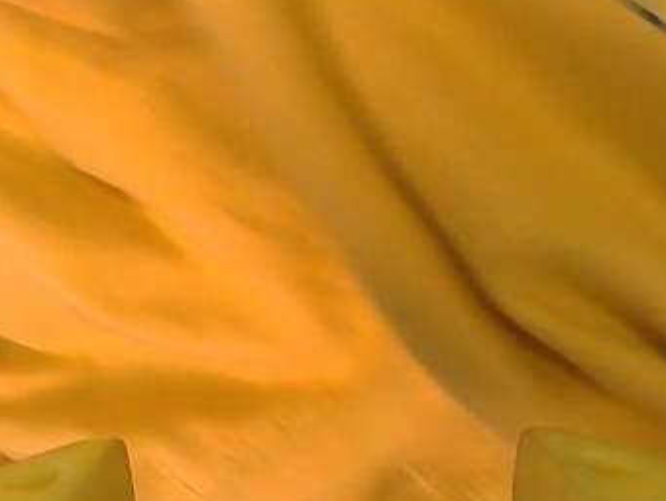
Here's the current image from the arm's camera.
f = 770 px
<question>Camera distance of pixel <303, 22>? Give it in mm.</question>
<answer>117 mm.</answer>
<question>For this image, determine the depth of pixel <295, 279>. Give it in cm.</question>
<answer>16.0 cm.</answer>
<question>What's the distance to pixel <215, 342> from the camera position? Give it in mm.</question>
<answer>173 mm.</answer>
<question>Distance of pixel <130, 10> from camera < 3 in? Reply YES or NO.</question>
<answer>NO.</answer>
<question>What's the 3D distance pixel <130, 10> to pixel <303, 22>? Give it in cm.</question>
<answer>5.2 cm.</answer>
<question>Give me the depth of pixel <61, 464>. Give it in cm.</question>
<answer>8.4 cm.</answer>
